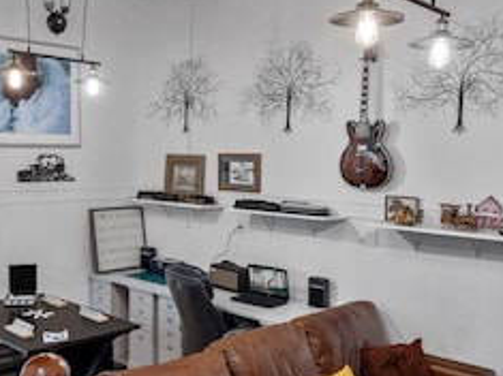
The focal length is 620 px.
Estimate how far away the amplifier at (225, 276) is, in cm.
484.8
